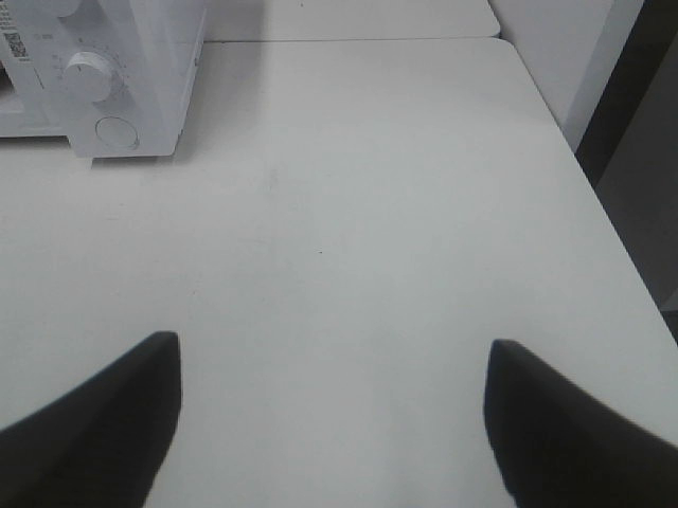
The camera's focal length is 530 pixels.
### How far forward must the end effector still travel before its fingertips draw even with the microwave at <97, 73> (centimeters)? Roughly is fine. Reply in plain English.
In the gripper's forward direction, the gap from the tips to the microwave at <97, 73> measures 34 cm.

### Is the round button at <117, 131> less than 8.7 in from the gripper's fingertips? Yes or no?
no

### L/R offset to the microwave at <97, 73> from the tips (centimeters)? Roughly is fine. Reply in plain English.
The left-right offset of the microwave at <97, 73> with respect to the end effector is 18 cm to the left.

